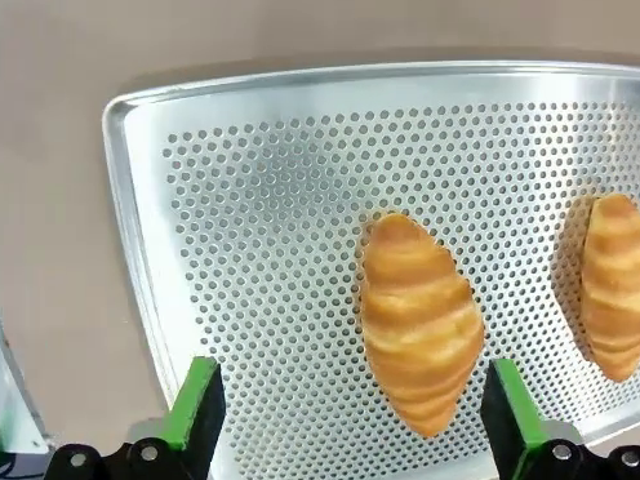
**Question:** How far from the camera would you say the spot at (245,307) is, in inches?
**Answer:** Somewhere near 10.5 in.

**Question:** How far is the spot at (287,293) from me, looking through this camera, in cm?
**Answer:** 26.7 cm from the camera.

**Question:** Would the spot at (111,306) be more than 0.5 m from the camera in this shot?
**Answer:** no

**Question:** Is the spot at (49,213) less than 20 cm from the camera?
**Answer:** no

